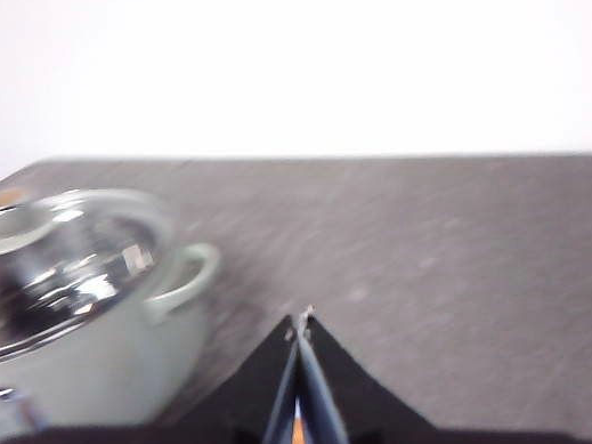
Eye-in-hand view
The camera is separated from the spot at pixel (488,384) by 406mm.
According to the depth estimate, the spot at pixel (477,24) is 676mm from the camera.
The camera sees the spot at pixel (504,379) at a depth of 408mm.
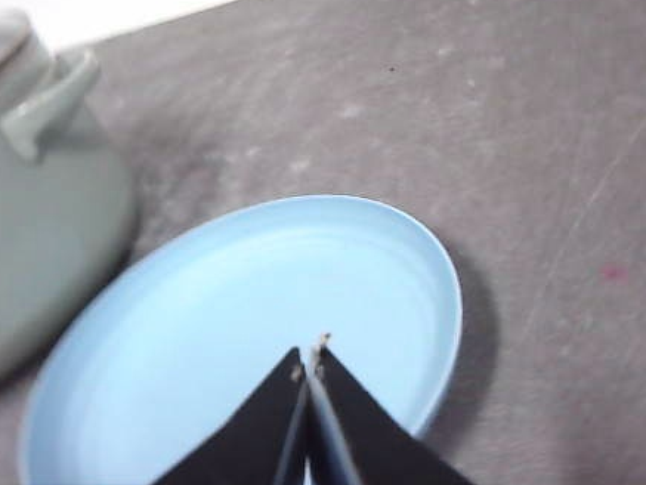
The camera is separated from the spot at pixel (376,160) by 407mm.
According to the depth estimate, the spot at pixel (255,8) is 737mm from the camera.
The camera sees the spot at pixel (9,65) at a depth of 334mm.
